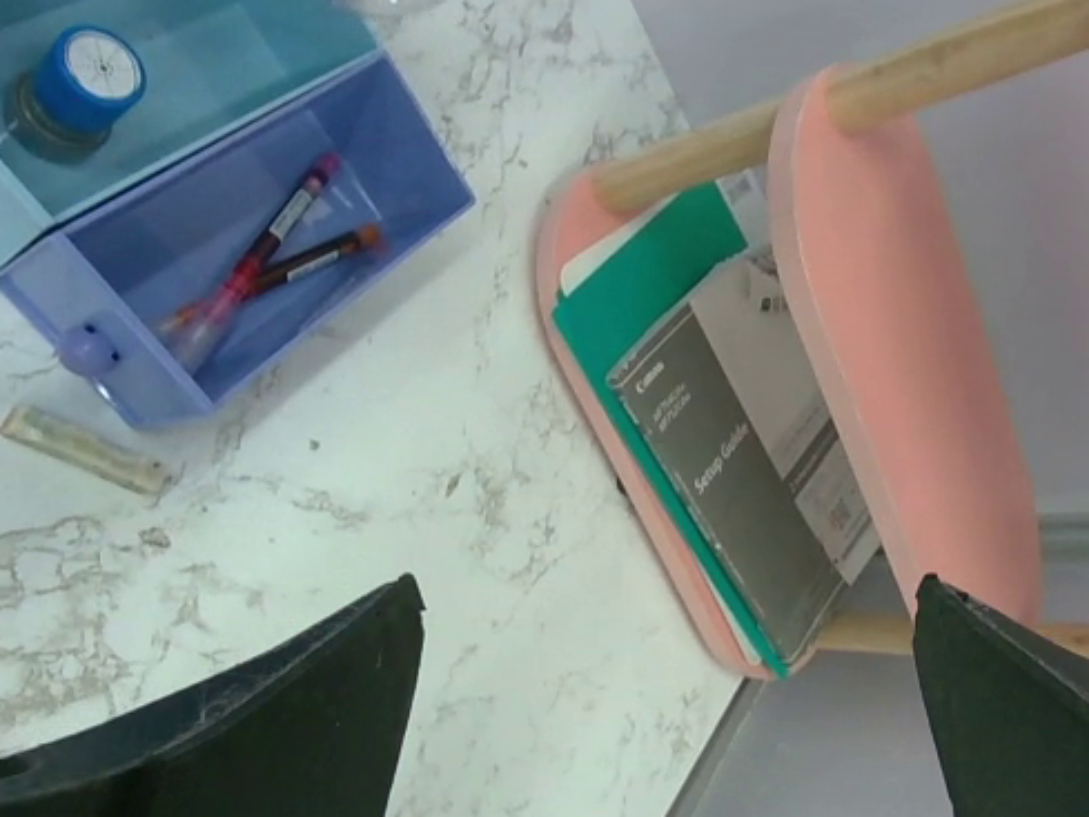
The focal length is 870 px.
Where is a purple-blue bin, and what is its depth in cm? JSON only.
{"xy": [161, 243], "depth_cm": 36.8}
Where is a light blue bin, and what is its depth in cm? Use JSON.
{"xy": [230, 32], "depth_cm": 39.5}
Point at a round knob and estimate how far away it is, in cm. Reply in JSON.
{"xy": [83, 352], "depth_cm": 31.2}
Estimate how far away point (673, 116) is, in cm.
64.1
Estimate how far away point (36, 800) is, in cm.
6.0
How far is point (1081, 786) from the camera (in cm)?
8.7
